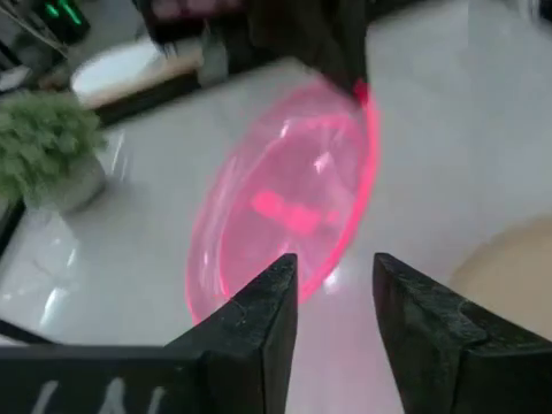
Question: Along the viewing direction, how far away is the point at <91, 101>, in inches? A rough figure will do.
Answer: 29 in.

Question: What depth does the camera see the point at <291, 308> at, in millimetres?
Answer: 85 mm.

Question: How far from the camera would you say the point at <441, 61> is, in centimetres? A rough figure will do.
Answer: 43 cm.

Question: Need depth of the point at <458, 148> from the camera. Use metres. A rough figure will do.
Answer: 0.34 m.

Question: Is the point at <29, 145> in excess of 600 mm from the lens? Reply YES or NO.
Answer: NO.

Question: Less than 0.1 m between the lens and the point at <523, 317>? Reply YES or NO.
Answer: NO.

